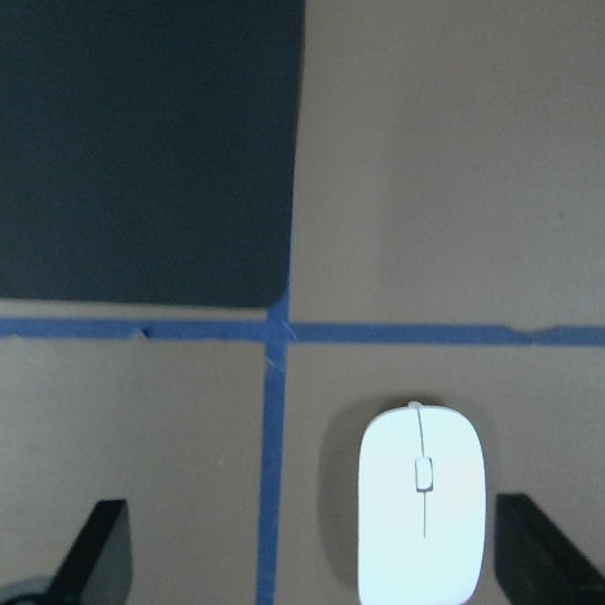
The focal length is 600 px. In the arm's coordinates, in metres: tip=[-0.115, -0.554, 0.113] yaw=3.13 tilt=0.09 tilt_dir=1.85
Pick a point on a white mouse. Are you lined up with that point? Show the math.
White mouse: pixel (420, 456)
Where the gripper would land: (283, 370)
Offset right in the image ≈ 0.060 m
Offset up in the image ≈ -0.038 m
Image right, in the arm's axes = (cos(yaw), sin(yaw)) = (cos(3.13), sin(3.13)) = (-1.000, 0.012)
Image up, in the arm's axes = (-sin(yaw), cos(yaw)) = (-0.012, -1.000)
Move = offset right × image right + offset up × image up = 0.060 × (-1.000, 0.012) + (-0.038) × (-0.012, -1.000) = (-0.060, 0.039) m
Goal = tip + move = (-0.115, -0.554) + (-0.060, 0.039) = (-0.175, -0.515) m
Distance to move = √((-0.060)² + 0.039²) = 0.072 m
Lined up (within 0.02 m)? 0.072 ≥ 0.02, so no
